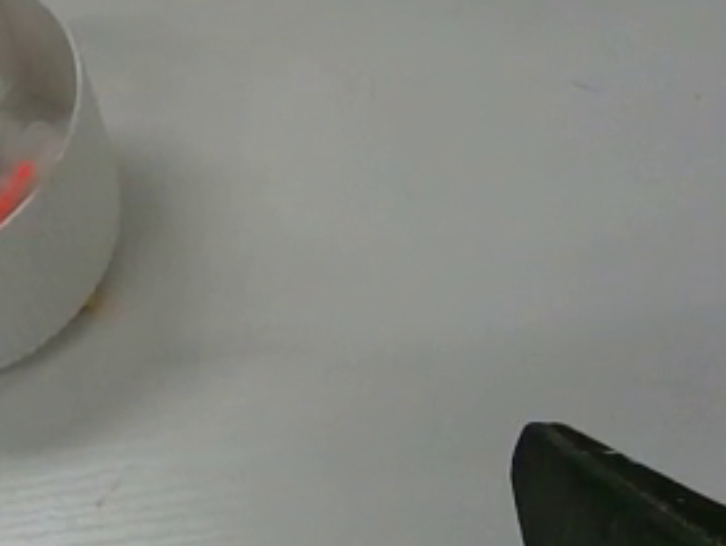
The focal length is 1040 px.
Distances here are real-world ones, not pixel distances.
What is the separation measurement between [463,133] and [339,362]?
0.390 ft

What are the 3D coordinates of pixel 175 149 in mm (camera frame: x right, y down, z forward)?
(-82, -54, 453)

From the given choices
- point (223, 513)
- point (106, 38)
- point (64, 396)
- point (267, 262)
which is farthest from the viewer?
point (106, 38)

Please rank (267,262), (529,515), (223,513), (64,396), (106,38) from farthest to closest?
(106,38) > (267,262) > (64,396) > (223,513) > (529,515)

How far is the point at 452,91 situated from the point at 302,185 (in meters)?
0.080

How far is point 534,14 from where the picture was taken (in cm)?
48.6

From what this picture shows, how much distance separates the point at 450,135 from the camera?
45.1 centimetres

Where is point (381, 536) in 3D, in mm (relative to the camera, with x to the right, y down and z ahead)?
(6, 91, 362)

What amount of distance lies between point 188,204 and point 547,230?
146 mm

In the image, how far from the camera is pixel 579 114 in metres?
0.455

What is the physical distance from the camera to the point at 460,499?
0.369 metres

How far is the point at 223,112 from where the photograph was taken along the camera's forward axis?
46.2 centimetres

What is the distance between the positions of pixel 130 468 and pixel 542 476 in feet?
0.866

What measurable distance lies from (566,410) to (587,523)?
26.7 centimetres

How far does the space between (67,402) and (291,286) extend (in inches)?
3.91

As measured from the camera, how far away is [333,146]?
1.478 ft

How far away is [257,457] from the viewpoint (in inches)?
14.87

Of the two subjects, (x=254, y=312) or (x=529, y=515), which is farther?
(x=254, y=312)

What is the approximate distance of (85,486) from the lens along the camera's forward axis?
1.222 ft

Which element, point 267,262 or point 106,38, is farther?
point 106,38

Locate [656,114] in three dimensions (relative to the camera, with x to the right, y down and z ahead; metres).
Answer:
(0.119, -0.065, 0.454)

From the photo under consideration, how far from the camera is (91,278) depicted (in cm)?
38.5

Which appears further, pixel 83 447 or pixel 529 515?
pixel 83 447
